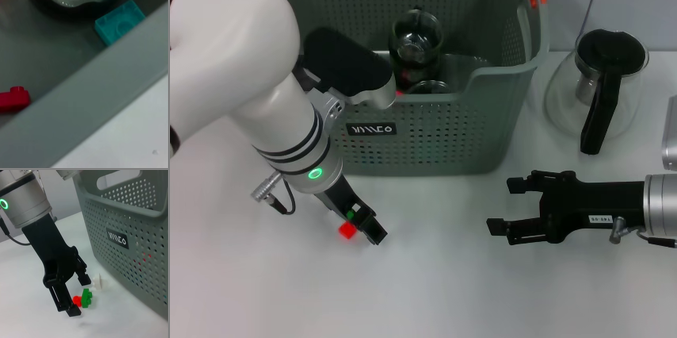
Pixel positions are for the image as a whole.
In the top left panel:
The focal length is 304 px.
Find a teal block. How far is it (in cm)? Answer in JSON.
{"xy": [119, 21], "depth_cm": 22.5}
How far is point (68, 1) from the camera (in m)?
0.192
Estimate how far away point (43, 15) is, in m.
0.229
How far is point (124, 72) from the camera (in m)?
0.056
